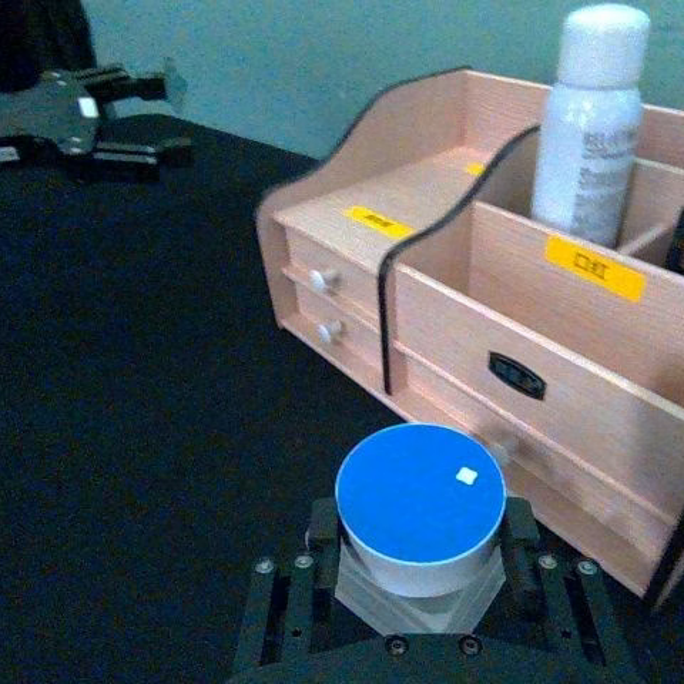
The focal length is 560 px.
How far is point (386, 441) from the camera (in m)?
0.164
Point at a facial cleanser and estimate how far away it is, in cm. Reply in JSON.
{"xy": [592, 128], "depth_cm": 24.3}
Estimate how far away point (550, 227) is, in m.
0.279
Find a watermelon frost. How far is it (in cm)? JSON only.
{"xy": [416, 499], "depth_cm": 15.2}
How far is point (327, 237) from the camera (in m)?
0.315
